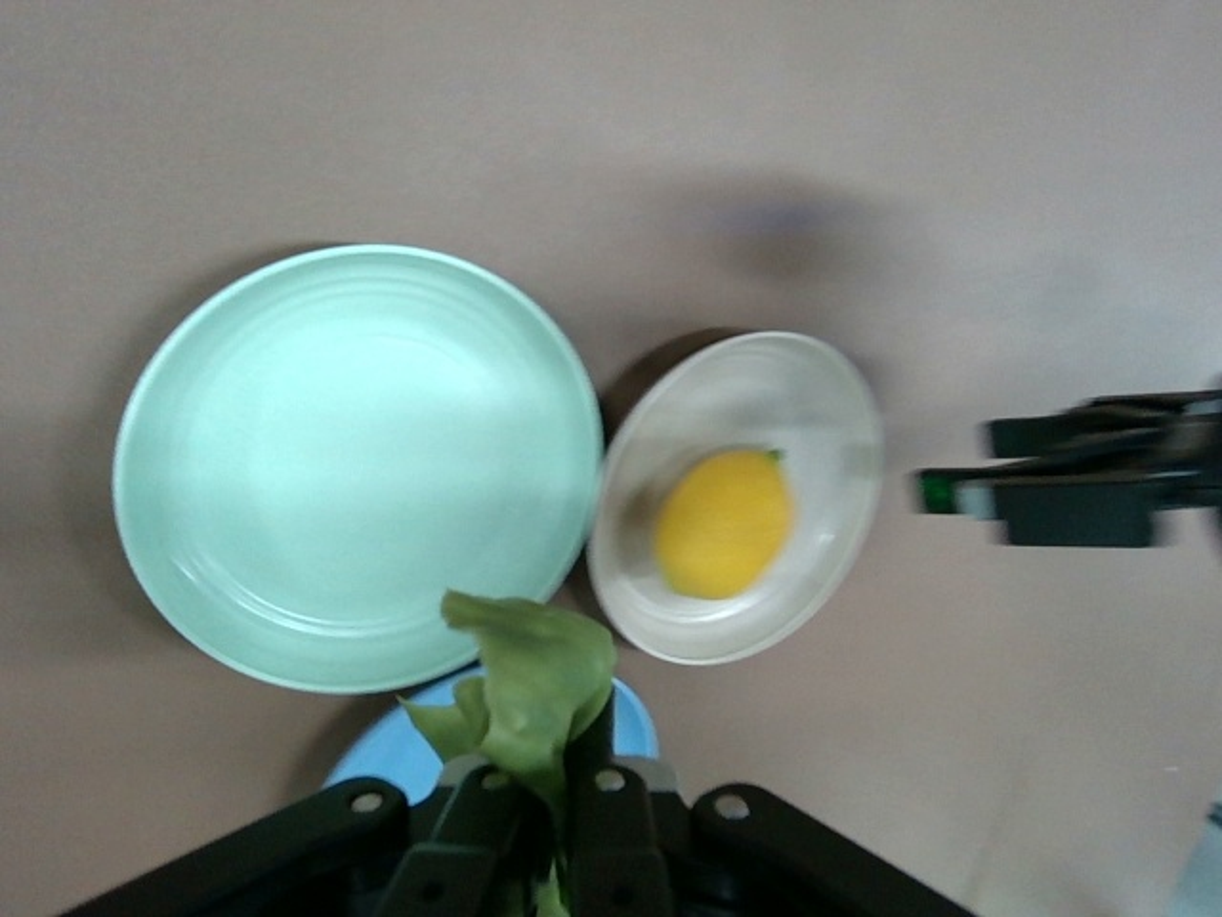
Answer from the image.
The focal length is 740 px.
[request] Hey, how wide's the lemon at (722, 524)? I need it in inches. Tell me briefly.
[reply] From the image, the width of the lemon at (722, 524) is estimated at 3.0 in.
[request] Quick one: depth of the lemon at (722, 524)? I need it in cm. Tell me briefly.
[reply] The lemon at (722, 524) has a depth from the camera of 37.0 cm.
